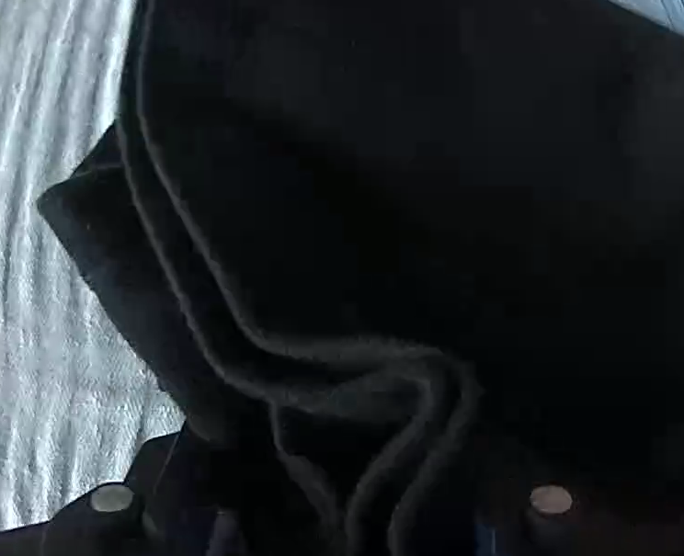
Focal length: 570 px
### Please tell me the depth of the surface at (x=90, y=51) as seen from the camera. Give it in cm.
Approx. 12.1 centimeters.

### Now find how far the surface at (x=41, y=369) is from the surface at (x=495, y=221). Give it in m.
Approx. 0.105 meters.

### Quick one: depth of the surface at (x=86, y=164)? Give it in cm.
Approx. 11.5 centimeters.

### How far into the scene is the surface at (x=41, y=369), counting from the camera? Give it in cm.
Approx. 10.5 centimeters.

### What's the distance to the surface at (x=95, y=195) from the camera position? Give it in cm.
Approx. 10.9 centimeters.

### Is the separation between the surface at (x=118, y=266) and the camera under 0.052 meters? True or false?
False.

